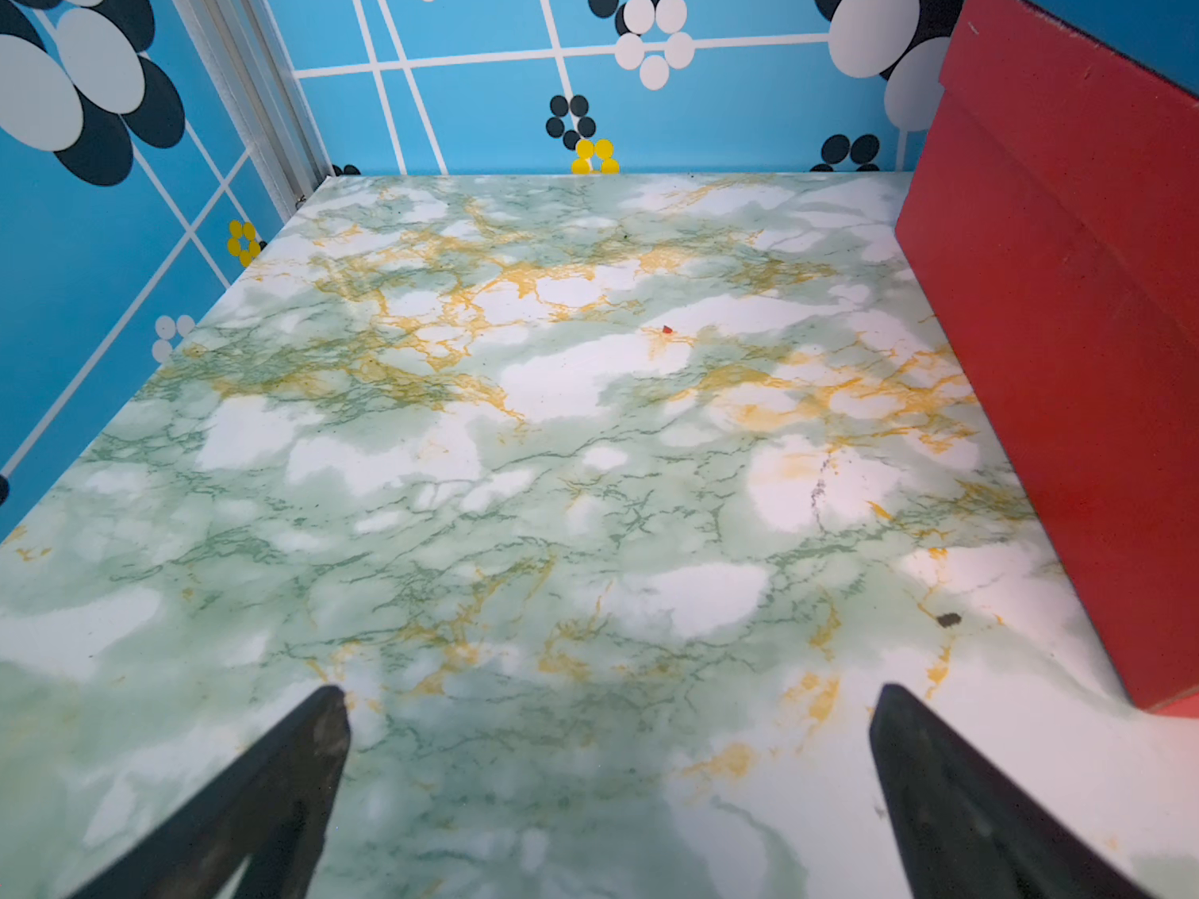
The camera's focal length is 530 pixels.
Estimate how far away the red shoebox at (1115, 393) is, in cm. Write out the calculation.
Real size ~ 17.4 cm
Endpoints: (1115, 52), (1115, 667)
Size in pixels = 667 - 52 = 615 px
Depth = focal length * real size / size in pixels = 530 * 17.4 / 615 = 15.0 cm
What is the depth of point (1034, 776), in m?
0.14
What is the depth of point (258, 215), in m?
0.39
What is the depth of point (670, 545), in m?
0.20
